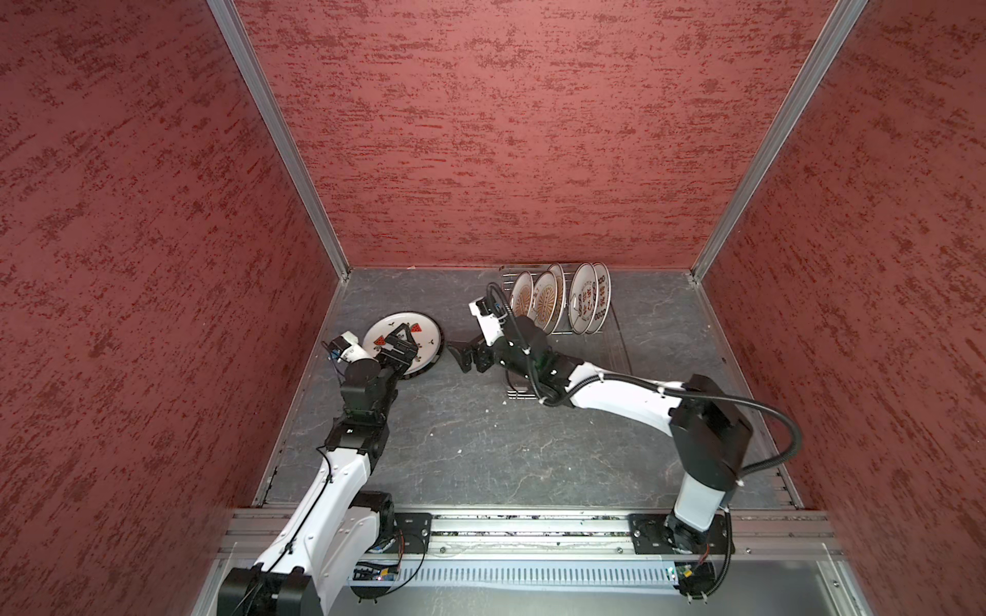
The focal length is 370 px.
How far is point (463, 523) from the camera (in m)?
0.779
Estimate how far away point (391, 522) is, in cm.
68.1
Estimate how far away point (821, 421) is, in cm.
79.3
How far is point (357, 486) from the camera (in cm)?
55.4
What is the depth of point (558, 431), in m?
0.897
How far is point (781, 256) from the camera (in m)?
0.922
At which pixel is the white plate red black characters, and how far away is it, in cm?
(584, 299), 105.8 cm
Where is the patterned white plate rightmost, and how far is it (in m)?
(604, 286), 1.012 m
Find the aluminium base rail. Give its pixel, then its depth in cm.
(455, 532), 76.5 cm
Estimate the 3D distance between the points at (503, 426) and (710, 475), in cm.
50.5
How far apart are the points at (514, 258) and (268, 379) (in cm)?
77.6
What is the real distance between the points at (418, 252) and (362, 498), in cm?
77.1
